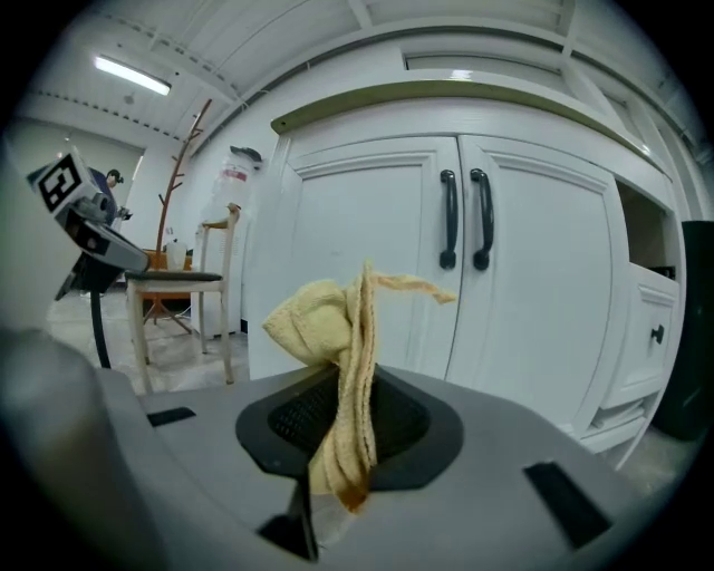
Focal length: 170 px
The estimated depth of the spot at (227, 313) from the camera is 526 millimetres.
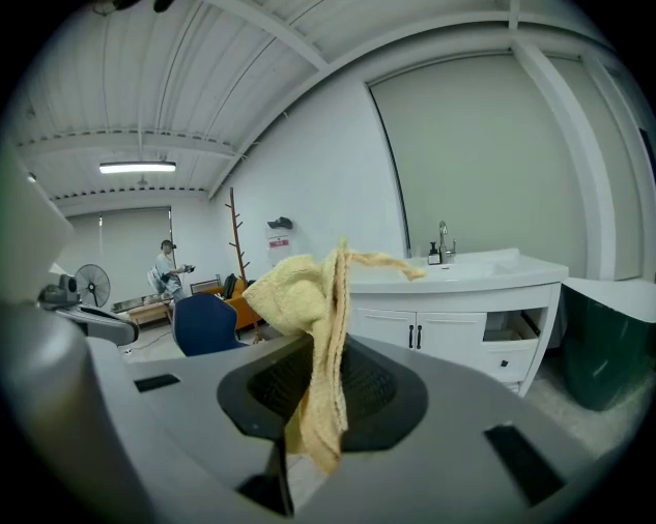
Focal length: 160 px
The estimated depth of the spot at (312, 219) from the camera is 1507 millimetres.
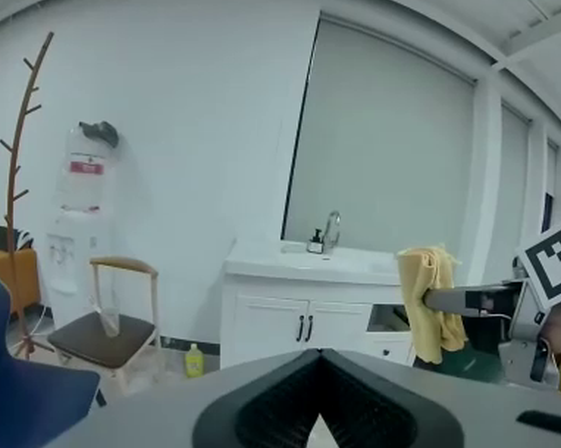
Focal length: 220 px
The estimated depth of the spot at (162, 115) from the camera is 1251 millimetres.
